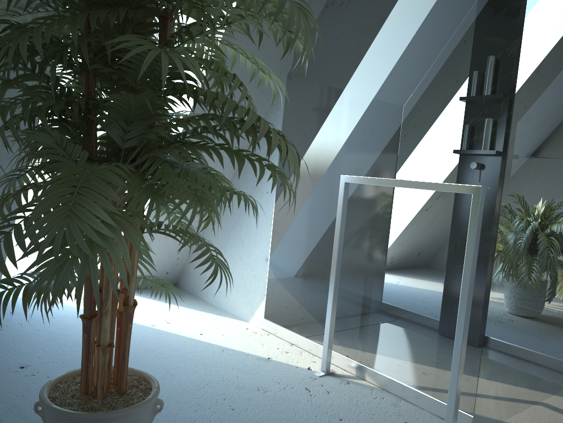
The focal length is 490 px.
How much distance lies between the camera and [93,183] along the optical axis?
32.0 inches

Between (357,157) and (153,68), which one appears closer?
(153,68)

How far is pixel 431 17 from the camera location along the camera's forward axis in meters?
1.89

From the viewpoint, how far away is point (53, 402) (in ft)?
3.79

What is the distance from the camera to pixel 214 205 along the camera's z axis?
3.07 feet

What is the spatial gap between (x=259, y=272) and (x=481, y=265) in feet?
4.24

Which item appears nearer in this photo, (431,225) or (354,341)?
(431,225)

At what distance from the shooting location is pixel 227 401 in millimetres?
1772

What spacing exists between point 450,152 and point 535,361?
4.56ft

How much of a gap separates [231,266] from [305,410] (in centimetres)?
126

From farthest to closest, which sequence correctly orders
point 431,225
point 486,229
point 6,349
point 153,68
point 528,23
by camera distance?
point 528,23
point 6,349
point 431,225
point 486,229
point 153,68

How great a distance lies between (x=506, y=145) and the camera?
5.41 ft

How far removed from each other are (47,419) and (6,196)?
1.77ft

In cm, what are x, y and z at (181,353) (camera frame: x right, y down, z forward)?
(-45, 64, 219)

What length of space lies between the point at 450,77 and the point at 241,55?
83 centimetres

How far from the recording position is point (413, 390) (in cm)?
190

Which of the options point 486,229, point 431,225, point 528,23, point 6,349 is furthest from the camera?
point 528,23

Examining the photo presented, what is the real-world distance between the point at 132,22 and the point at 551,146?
2.19 m

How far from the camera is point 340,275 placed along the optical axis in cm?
222

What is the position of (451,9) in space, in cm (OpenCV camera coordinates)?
(64, -75, 182)

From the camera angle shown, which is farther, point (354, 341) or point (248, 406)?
point (354, 341)

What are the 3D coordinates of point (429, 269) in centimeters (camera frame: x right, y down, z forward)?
(56, 22, 186)

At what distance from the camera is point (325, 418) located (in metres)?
1.71
